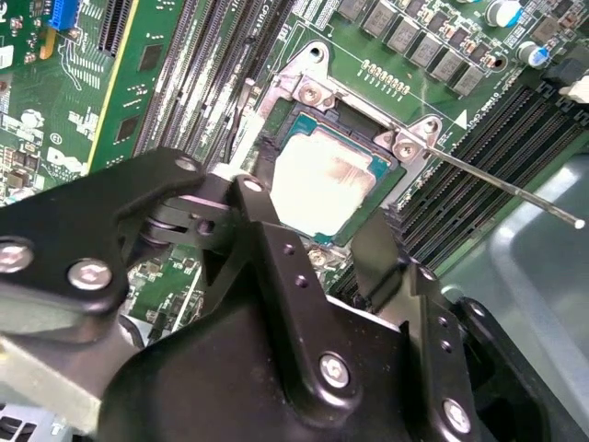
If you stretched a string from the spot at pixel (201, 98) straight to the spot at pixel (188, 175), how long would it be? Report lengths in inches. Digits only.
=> 2.4
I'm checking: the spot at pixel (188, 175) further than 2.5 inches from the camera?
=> Yes
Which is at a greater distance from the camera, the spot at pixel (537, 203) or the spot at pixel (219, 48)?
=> spot at pixel (219, 48)
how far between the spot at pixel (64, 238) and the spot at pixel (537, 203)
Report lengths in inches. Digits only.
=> 4.5
